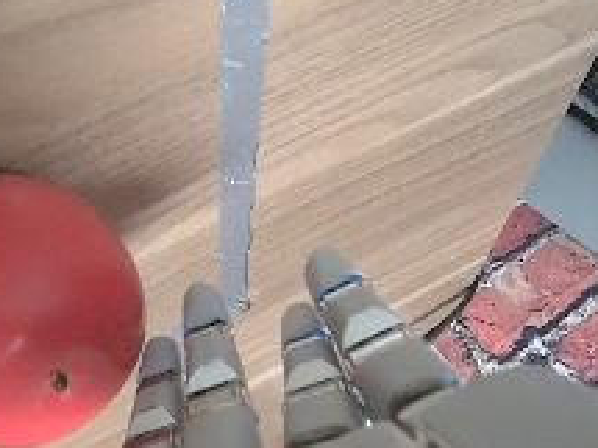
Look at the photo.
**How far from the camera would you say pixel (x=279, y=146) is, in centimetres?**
approximately 27.1 cm

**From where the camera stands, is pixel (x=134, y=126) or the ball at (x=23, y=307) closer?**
the ball at (x=23, y=307)

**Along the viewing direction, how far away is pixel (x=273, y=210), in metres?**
approximately 0.300 m

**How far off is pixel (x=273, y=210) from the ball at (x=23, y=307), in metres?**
approximately 0.169 m

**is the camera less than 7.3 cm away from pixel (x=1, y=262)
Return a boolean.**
false

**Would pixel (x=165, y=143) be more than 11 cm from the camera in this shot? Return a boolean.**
true

